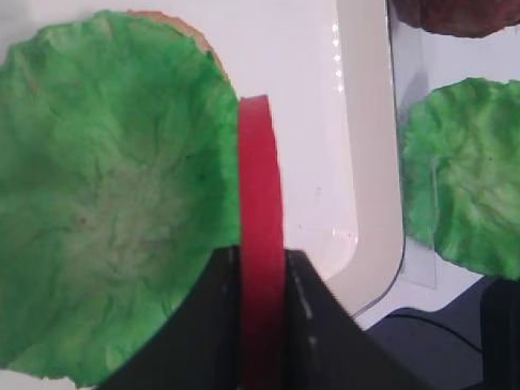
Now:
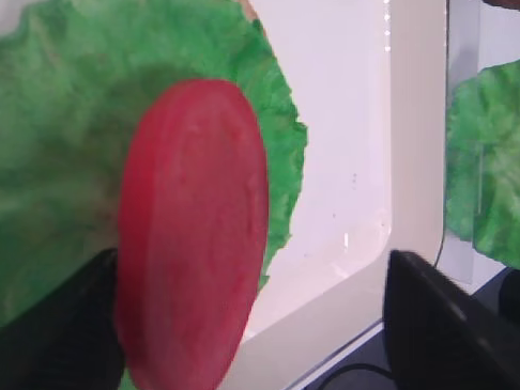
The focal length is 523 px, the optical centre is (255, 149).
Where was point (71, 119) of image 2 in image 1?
[49, 136]
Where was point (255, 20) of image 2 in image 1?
[208, 52]
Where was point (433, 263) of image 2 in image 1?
[395, 270]
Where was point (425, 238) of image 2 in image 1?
[388, 247]
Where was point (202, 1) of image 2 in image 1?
[161, 37]
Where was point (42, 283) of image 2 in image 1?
[27, 277]
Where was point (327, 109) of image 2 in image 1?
[287, 129]
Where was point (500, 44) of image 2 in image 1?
[452, 68]
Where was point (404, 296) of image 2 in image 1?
on the gripper
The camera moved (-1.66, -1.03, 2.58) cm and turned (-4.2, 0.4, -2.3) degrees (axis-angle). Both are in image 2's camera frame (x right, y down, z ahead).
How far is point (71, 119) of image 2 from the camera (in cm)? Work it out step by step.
Match in image 1: (49, 136)
Lens distortion: small
With the camera's turn undone = (49, 136) rotated by (4.2, -0.4, 2.3) degrees = (45, 89)
Parallax in y = 89 - 119 = -30 px
Pixels from centre = 89 - 149 = -60 px
Depth = (focal length * move down - pixels from centre * move ahead) / parallax = (523 * (-1.03) - (-60) * 2.58) / (-30) = (-538.69 - (-154.8)) / (-30) = -383.89 / (-30) = 12.8 cm
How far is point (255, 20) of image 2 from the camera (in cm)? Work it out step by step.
Match in image 1: (208, 52)
Lens distortion: small
With the camera's turn undone = (208, 52) rotated by (4.2, -0.4, 2.3) degrees = (208, 10)
Parallax in x = 208 - 255 = -47 px
Pixels from centre = 208 - 255 = -47 px
Depth = (focal length * move right - pixels from centre * move ahead) / parallax = (523 * (-1.66) - (-47) * 2.58) / (-47) = (-868.18 - (-121.26)) / (-47) = -746.92 / (-47) = 15.9 cm
